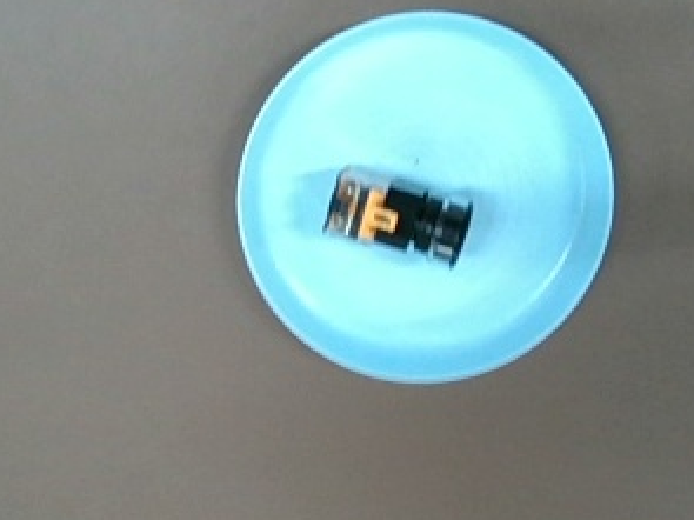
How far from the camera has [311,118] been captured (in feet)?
1.474

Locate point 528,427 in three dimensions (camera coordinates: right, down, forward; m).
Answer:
(0.100, 0.093, 0.502)

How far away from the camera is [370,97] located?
1.466 feet

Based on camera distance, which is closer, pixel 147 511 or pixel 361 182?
pixel 361 182

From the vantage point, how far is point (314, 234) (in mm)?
465

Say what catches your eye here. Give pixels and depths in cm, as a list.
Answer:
- switch [396, 212]: 42.8 cm
- plate [518, 125]: 45.0 cm

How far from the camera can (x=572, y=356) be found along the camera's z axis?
19.30 inches

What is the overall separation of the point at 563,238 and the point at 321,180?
12.7cm

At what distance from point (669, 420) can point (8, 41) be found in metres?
0.398

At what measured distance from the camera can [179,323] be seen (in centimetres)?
48.6

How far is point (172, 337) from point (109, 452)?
0.079 m

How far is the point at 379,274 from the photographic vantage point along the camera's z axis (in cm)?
47.2

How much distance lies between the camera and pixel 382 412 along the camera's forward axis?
500mm

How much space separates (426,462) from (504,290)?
109mm

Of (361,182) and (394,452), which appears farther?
(394,452)

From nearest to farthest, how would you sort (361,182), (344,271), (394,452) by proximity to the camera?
(361,182)
(344,271)
(394,452)

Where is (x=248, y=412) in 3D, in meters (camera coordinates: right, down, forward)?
(-0.054, 0.084, 0.500)

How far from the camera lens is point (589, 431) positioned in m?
0.502
